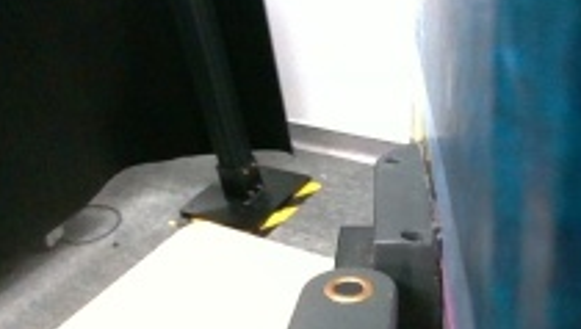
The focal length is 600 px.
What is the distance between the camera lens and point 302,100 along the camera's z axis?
6.760ft

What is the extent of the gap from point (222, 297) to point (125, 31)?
4.130ft

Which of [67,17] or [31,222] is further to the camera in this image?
[31,222]

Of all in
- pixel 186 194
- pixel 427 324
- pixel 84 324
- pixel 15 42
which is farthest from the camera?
pixel 186 194

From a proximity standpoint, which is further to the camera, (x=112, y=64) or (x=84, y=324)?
(x=112, y=64)

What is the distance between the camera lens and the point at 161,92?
1.845 metres

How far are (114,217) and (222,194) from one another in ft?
1.158

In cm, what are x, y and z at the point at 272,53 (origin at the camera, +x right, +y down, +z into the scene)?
(-4.1, -29.8, 164.8)

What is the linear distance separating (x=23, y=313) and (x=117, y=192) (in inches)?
21.58

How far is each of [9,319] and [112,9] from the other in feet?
2.803

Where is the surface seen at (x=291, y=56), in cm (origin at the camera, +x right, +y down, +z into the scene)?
(1.3, -35.0, 197.4)

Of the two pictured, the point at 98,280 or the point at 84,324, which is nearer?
the point at 84,324

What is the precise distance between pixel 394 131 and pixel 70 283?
1.025m

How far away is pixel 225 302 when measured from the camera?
66.0 centimetres

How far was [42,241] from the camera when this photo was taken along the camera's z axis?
6.527ft

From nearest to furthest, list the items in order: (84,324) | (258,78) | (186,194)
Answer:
1. (84,324)
2. (258,78)
3. (186,194)

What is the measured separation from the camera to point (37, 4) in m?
1.553

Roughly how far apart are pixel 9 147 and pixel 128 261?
44.0 cm

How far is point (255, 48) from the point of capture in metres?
1.658

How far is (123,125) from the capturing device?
1871 millimetres

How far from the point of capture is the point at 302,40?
1905 millimetres

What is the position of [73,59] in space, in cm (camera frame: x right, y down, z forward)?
(-55.0, -27.4, 167.7)

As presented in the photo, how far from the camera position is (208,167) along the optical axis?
85.56 inches
